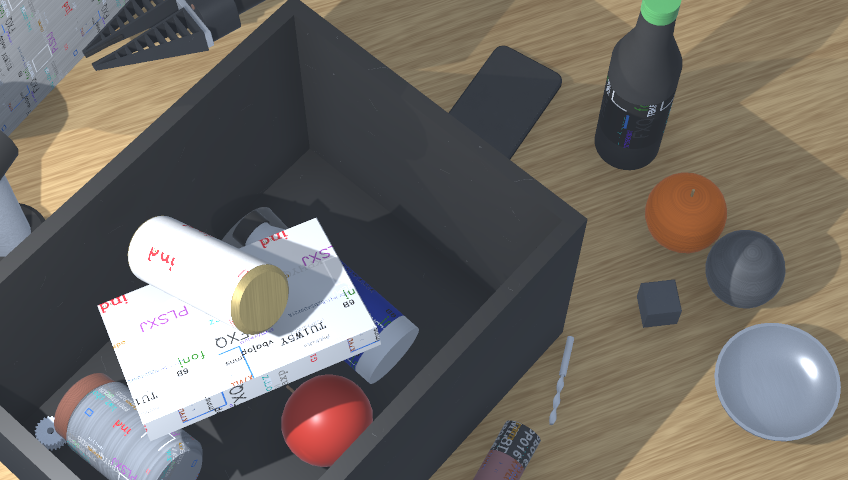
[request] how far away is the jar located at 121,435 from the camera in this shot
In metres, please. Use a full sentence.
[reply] The jar located at 121,435 appears at a camera distance of 1.24 m.
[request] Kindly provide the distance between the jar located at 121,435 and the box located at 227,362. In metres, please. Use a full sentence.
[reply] The segment joining the jar located at 121,435 and the box located at 227,362 has a length of 0.12 m.
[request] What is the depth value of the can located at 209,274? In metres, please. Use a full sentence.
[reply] From the look of it, the can located at 209,274 is 1.15 m from the camera.
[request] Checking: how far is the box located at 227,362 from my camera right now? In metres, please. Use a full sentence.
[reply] Along the camera's viewing axis, the box located at 227,362 is 1.18 m out.
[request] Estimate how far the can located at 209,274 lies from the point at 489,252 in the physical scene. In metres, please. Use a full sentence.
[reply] As the crow flies, the point at 489,252 to the can located at 209,274 is 0.28 m.
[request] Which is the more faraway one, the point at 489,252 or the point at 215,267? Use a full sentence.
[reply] Of the pair the point at 489,252 and the point at 215,267, the one farther out is the point at 489,252.
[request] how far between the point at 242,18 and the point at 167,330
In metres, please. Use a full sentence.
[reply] The estimated distance from the point at 167,330 to the point at 242,18 is 0.43 m.
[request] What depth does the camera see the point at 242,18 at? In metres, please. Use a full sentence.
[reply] The estimated depth of the point at 242,18 from the camera is 1.53 m.
